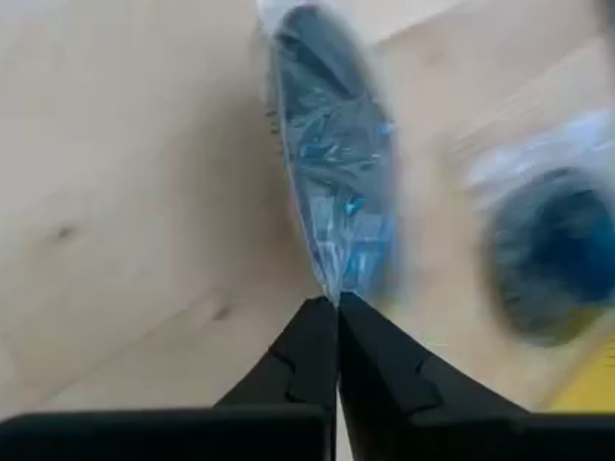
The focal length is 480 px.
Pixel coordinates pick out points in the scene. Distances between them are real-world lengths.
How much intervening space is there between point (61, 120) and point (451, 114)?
148mm

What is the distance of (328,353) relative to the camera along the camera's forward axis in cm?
7.6

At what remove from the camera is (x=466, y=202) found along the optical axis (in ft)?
0.66

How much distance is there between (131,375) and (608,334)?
21.8cm

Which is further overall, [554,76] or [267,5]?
[554,76]

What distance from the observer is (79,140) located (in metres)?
0.13

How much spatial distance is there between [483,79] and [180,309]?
16.4cm

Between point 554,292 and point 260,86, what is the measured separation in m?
0.15

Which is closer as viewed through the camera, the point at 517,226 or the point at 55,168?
the point at 55,168

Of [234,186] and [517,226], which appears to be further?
[517,226]

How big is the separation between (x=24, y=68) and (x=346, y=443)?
15.0 cm

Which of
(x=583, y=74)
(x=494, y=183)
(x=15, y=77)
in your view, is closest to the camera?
(x=15, y=77)

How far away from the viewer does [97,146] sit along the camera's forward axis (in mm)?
133

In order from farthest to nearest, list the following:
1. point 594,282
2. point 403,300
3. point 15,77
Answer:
point 594,282
point 403,300
point 15,77

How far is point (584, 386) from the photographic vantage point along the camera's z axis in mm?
206

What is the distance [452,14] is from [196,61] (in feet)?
0.40

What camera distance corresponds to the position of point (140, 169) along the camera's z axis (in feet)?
0.45

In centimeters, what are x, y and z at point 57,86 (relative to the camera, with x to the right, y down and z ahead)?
(-7.0, -4.0, 12.9)

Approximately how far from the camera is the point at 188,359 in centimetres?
13.9

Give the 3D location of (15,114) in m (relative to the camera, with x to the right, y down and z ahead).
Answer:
(-0.078, -0.031, 0.124)

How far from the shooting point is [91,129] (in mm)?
133

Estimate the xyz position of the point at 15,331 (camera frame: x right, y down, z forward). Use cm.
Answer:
(-7.4, 2.6, 11.9)

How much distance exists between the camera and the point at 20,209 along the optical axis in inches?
4.81
